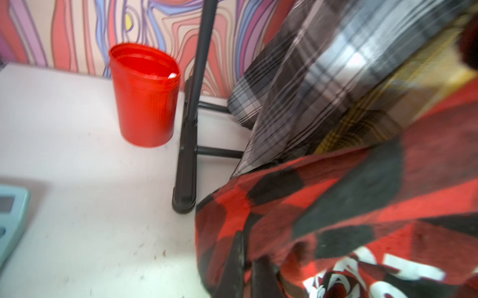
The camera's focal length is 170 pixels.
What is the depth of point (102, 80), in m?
0.43
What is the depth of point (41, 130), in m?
0.30
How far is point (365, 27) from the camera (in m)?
0.15
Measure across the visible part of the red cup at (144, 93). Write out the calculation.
Real span ≈ 10.4 cm
Opposite edges: (116, 98), (178, 88)
Span in pixels = √((178 - 116)² + (98 - 88)²) = 63 px
